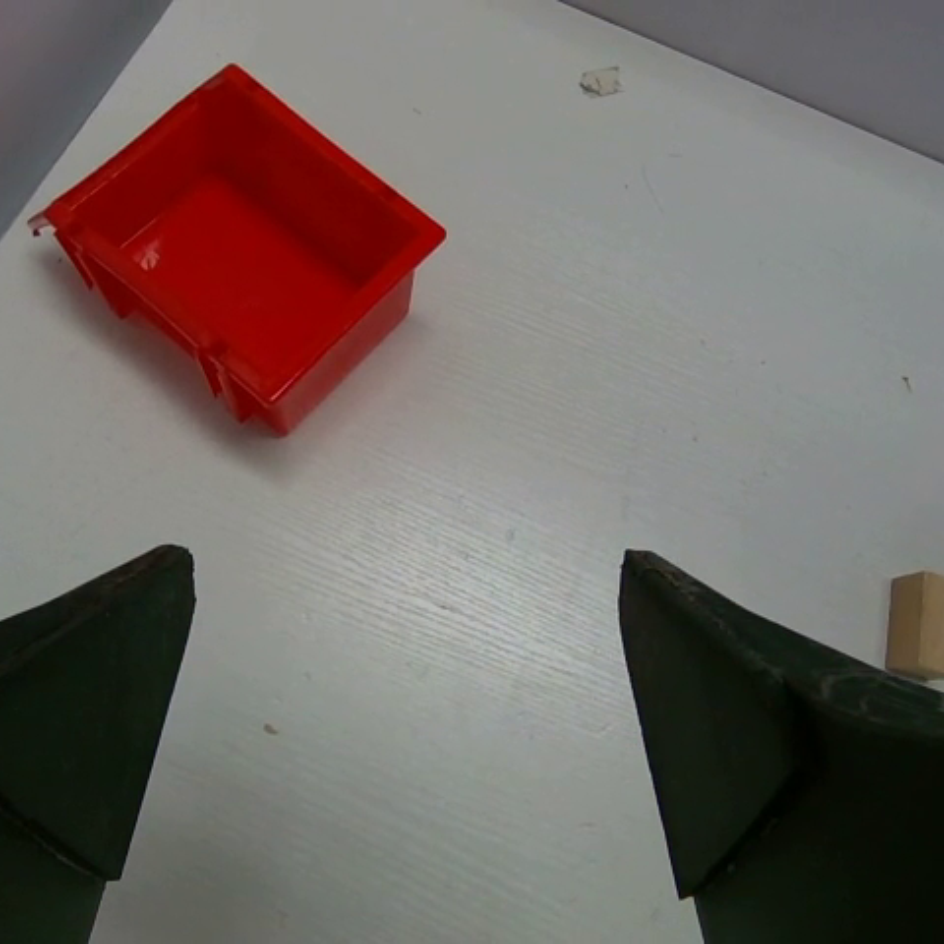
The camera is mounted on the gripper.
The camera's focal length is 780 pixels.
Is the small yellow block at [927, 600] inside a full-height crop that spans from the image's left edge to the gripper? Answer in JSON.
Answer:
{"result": "no"}
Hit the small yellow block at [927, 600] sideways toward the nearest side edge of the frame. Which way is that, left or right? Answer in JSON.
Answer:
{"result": "right"}
